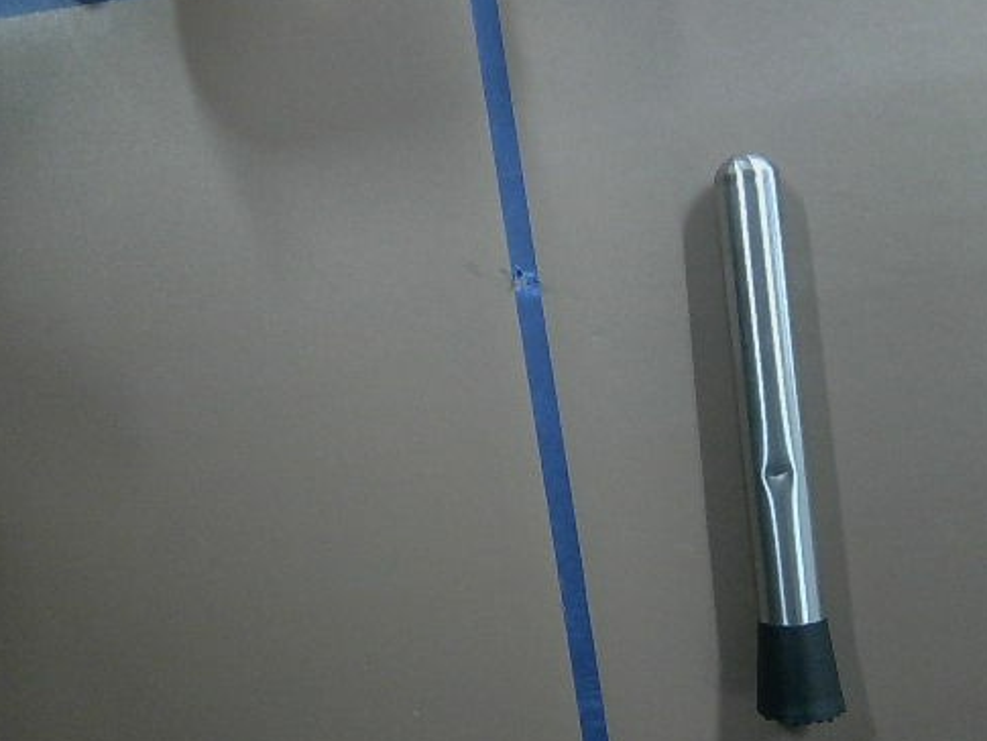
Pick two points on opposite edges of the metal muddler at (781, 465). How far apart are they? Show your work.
Physical size ~ 20.6 cm
Edge pixels: (758, 158), (802, 724)
Apparent size = sqrt((802 - 758)**2 + (724 - 158)**2) = 568 px
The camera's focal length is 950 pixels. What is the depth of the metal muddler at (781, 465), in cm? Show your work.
Depth = focal length * physical size / apparent size = 950 * 20.6 / 568 = 34.5 cm
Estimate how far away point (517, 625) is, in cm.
36.5
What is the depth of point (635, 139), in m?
0.362
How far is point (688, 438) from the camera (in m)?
0.364
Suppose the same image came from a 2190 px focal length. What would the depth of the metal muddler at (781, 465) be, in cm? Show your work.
Depth = focal length * physical size / apparent size = 2190 * 20.6 / 568 = 79.4 cm
